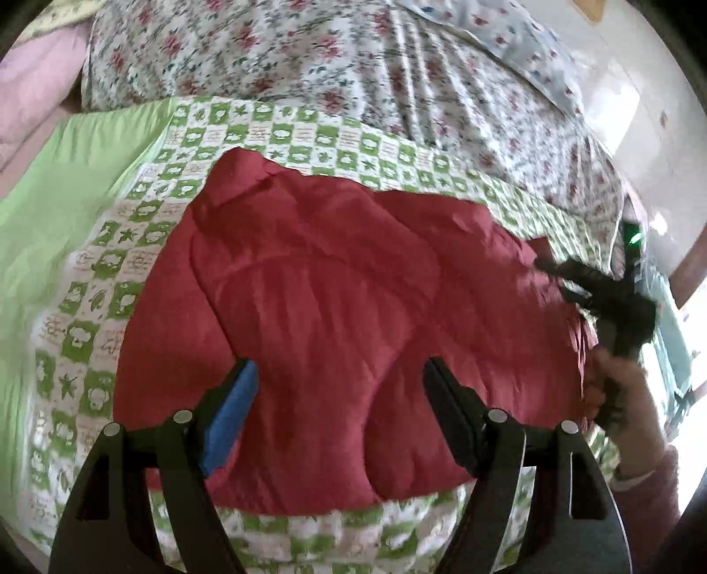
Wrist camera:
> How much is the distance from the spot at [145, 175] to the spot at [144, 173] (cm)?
0.7cm
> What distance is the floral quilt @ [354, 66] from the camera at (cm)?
35.5cm
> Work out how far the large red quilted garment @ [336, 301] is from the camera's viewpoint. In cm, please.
15.7cm
